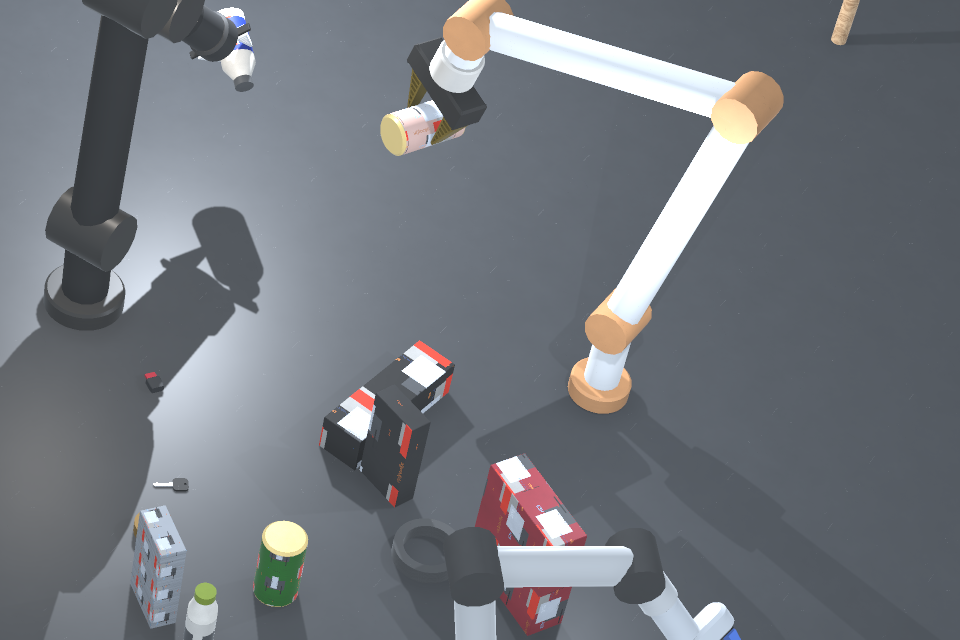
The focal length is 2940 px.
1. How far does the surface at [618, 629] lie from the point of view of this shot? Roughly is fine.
4.3 m.
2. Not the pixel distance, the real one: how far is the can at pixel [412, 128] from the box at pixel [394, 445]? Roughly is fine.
0.5 m.
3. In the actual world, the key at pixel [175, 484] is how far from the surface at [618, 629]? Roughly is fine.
0.7 m.
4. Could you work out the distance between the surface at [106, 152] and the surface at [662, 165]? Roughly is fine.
1.1 m.
